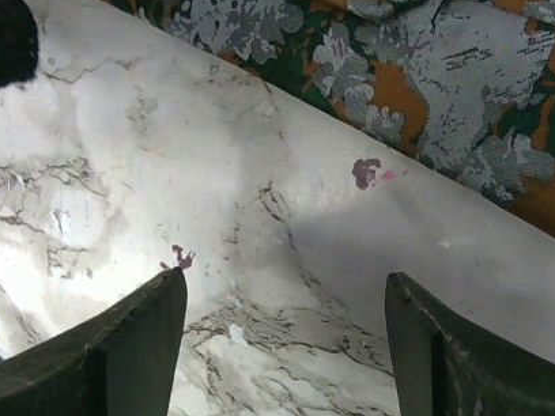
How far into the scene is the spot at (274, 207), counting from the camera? I'd estimate 169 millimetres.
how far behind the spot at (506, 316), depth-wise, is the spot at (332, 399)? The spot at (332, 399) is farther by 35 millimetres.
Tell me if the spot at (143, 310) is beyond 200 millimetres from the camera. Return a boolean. false
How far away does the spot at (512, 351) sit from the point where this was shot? Estimated at 87 millimetres.
